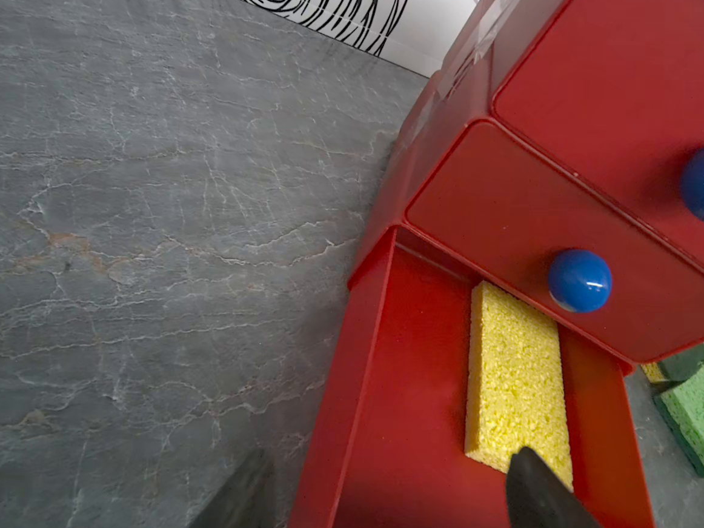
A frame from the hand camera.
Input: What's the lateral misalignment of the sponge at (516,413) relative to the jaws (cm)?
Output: right: 8.4
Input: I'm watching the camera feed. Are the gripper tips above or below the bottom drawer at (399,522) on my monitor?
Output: above
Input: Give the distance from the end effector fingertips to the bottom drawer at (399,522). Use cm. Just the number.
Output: 15.0
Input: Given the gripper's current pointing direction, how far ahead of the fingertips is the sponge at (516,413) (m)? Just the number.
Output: 0.127
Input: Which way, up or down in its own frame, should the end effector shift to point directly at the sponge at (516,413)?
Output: down
